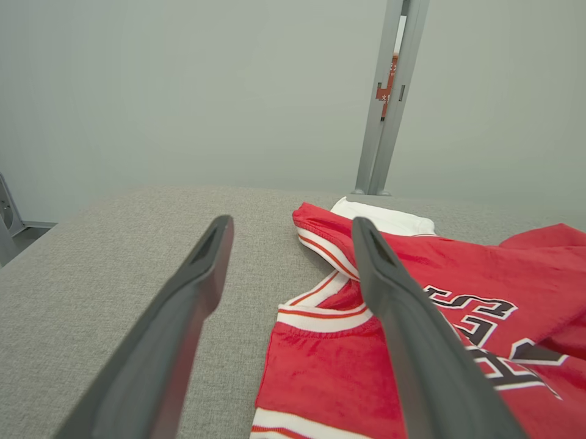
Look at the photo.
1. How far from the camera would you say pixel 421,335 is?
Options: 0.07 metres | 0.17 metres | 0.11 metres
0.07 metres
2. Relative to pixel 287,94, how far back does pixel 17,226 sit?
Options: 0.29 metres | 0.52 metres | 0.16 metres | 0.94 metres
0.16 metres
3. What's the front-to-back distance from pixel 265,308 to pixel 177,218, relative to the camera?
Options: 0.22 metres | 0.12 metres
0.12 metres
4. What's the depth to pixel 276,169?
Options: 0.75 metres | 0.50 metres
0.75 metres
